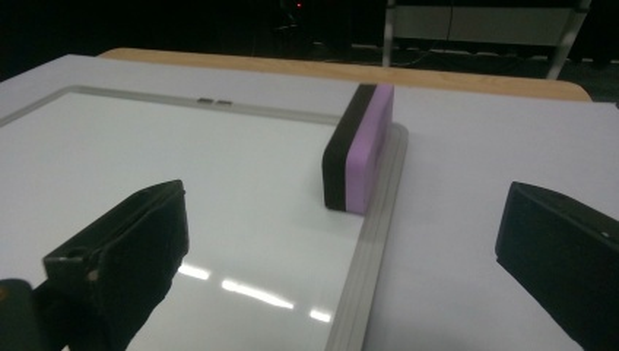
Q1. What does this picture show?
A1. A black and purple foam block rests at the edge of a glossy whiteboard on a white table, with dark gripper fingers on either side.

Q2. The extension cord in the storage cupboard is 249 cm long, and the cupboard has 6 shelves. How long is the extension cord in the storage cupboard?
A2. 249 cm

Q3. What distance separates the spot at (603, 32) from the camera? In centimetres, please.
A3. approximately 136.4 centimetres

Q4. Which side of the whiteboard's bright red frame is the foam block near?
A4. The frame is grey, not red; the block is near its right side.

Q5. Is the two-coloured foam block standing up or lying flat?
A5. It is standing up on one of its narrow sides.

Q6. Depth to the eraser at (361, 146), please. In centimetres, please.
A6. approximately 19.7 centimetres

